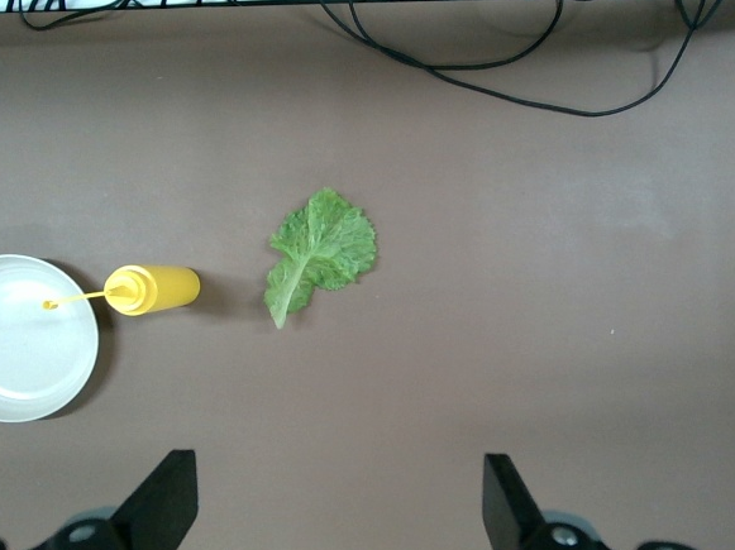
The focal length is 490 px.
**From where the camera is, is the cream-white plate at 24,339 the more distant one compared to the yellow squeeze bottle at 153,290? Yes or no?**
yes

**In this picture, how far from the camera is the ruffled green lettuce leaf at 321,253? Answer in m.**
I'd say 0.585 metres.

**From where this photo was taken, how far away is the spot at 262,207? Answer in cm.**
It's about 60.7 centimetres away.

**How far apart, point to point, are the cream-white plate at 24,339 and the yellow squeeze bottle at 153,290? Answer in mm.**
256 millimetres

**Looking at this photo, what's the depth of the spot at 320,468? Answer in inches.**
It's 23.9 inches away.

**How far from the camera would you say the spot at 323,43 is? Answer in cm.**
It's about 60.8 centimetres away.

